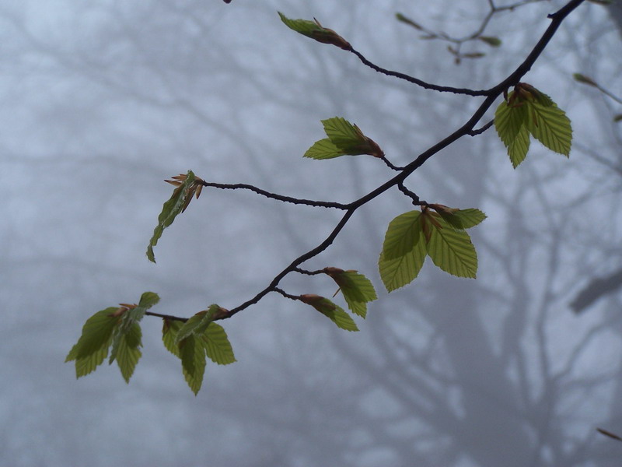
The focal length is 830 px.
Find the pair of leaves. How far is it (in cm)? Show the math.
Position in the image: (428, 243)
Opposite edges: (379, 262), (485, 217)
Size in the image = √((485 − 379)² + (262 − 217)²) = 115 px
Actual size ≈ 6.2 cm
Distance = focal length × actual size ÷ size in the image = 830 × 6.2 ÷ 115 = 44.7 cm
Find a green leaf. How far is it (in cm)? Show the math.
Position in the image: (172, 210)
Opposite edges: (147, 257), (193, 173)
Size in the image = √((193 − 147)² + (257 − 173)²) = 96 px
Actual size ≈ 5.0 cm
Distance = focal length × actual size ÷ size in the image = 830 × 5.0 ÷ 96 = 43.2 cm
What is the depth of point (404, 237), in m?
0.434
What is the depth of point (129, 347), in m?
0.477
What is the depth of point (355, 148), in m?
0.435
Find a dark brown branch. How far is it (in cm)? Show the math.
Position in the image: (274, 195)
Opposite edges: (202, 183), (347, 208)
Size in the image = √((347 − 202)² + (208 − 183)²) = 147 px
Actual size ≈ 7.6 cm
Distance = focal length × actual size ÷ size in the image = 830 × 7.6 ÷ 147 = 42.9 cm
